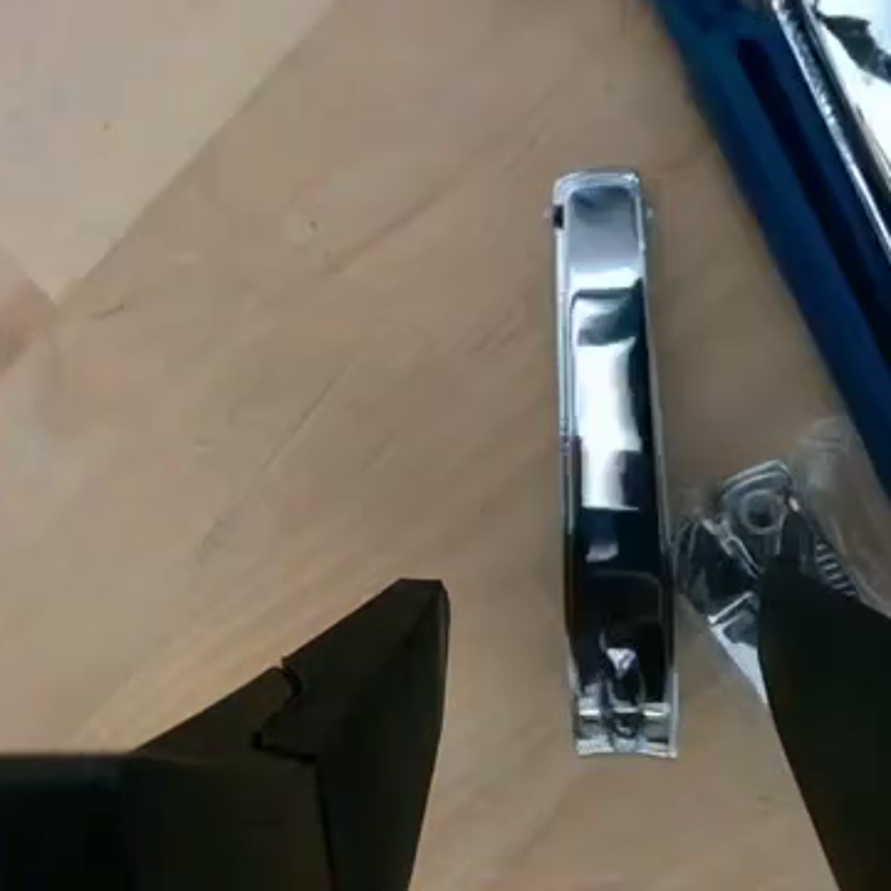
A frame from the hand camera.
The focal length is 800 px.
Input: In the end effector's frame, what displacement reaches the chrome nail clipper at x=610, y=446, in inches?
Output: Right 0.0 inches, then up 0.8 inches, then forward 0.1 inches.
